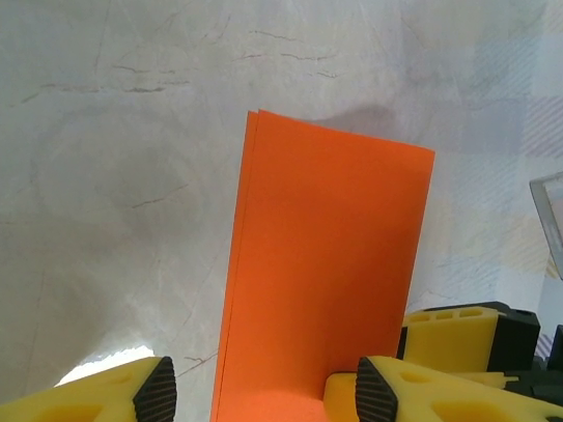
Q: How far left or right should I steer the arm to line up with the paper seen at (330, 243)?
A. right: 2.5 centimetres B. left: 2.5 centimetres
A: A
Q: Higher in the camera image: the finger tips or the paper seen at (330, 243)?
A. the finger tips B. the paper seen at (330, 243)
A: B
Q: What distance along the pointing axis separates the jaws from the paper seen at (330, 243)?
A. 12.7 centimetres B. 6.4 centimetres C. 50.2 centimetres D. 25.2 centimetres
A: B
